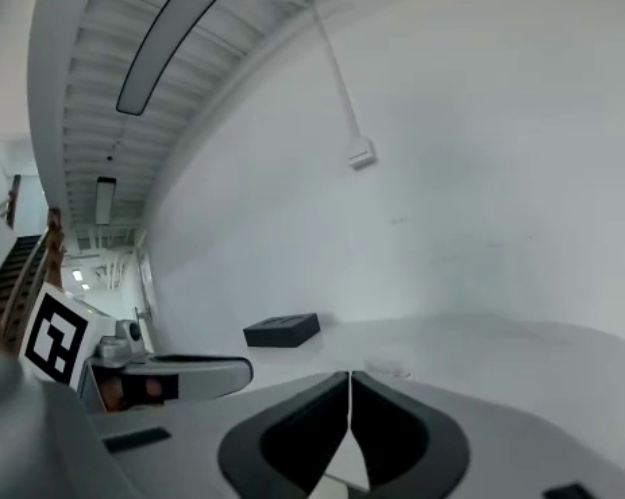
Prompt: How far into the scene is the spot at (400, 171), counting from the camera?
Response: 598 millimetres.

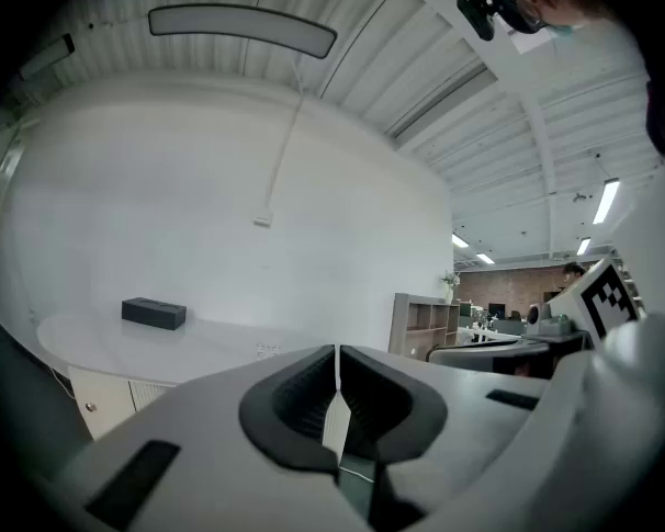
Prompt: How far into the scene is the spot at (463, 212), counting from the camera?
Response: 2449 millimetres.

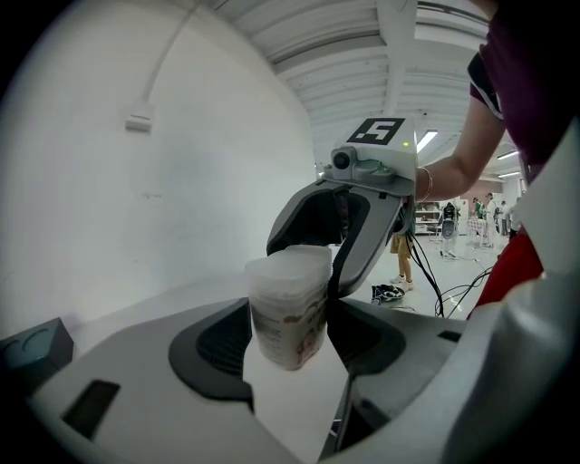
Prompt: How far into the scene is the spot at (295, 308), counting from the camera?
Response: 68 millimetres.

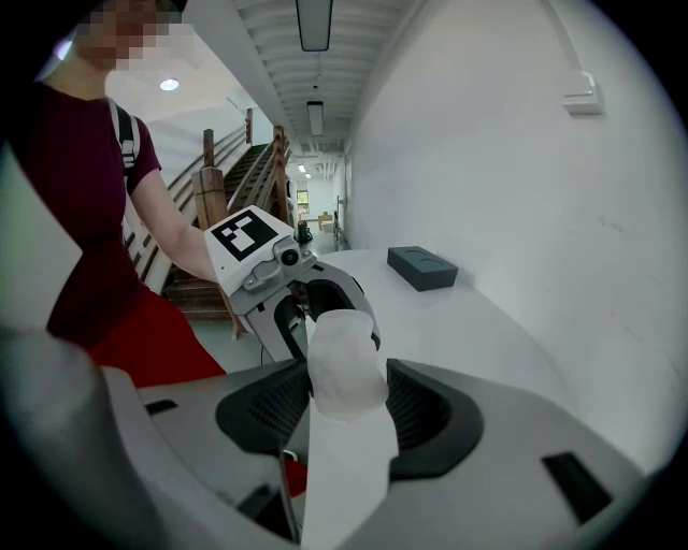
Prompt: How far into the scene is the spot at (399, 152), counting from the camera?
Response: 879 millimetres.

